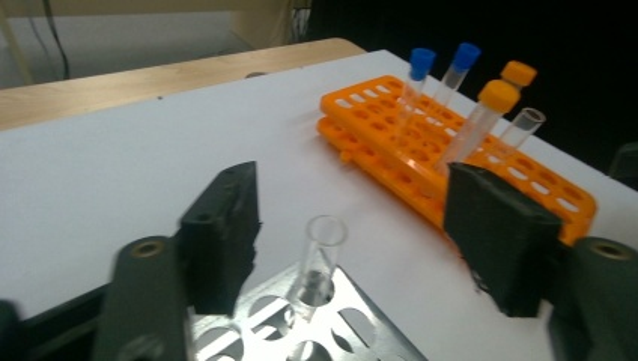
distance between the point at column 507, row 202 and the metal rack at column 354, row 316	9 centimetres
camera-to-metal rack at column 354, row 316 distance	14 centimetres
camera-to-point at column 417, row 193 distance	29 centimetres
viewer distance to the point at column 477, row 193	9 centimetres
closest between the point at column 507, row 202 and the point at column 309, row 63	The point at column 507, row 202
